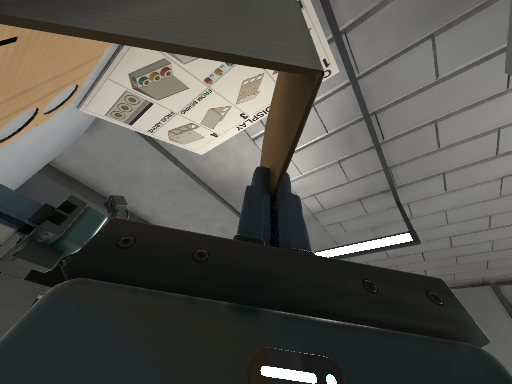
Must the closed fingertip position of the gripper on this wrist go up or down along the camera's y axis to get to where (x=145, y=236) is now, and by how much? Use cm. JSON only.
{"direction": "down", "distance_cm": 2.1}

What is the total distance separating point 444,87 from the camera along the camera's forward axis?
0.566 meters

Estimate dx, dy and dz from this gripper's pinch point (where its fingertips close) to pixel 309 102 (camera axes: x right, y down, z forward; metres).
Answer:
(0.010, -0.025, -0.074)

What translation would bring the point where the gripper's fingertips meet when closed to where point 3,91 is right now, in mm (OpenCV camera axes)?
(-210, -71, 12)

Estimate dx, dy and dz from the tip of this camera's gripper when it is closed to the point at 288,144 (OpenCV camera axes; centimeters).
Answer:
(0.5, -1.4, -5.6)

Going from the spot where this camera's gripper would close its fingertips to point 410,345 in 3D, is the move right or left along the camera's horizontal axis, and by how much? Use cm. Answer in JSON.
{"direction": "right", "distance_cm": 2.6}

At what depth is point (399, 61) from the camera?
1.747ft

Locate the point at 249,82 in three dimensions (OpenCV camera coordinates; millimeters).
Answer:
(-13, -214, 406)

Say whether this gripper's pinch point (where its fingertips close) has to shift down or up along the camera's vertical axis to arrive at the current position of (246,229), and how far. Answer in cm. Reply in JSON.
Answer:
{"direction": "down", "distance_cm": 2.5}

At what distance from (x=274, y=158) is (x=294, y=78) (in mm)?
47

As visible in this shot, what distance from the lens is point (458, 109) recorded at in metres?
0.607

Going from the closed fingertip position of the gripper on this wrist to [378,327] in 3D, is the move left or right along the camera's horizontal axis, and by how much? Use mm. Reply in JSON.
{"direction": "right", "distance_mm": 22}

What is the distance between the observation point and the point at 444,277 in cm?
138.2

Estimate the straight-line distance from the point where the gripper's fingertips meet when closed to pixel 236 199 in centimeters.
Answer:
84.9

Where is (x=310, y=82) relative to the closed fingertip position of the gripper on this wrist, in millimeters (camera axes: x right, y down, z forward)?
(10, -33, -74)

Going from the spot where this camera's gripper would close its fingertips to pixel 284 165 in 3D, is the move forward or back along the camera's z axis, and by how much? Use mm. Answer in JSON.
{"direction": "back", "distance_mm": 51}

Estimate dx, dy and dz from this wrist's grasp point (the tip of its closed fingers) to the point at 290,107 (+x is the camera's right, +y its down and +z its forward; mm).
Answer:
(9, -37, -40)

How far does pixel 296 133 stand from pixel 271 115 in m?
0.163

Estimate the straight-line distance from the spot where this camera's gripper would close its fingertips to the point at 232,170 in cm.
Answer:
72.0
